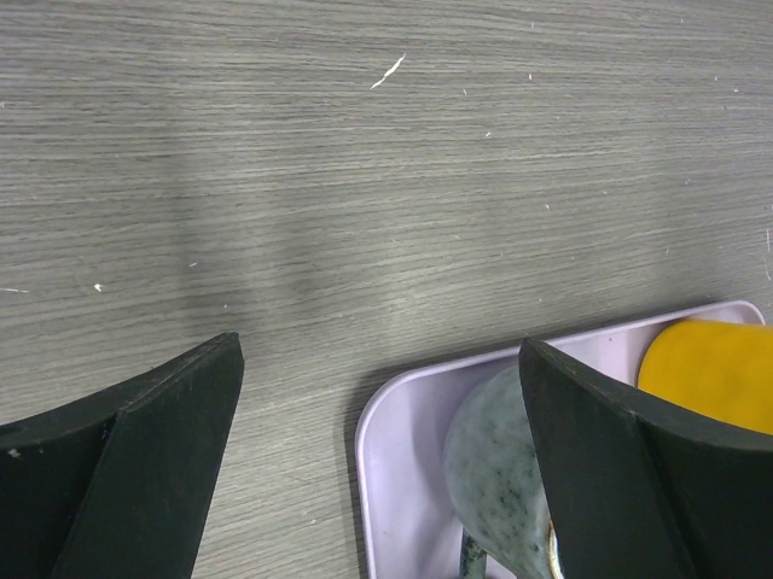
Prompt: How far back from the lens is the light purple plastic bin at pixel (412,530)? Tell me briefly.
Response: Depth: 24.7cm.

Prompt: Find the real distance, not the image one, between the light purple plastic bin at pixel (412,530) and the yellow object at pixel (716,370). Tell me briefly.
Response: Straight line: 18.5cm.

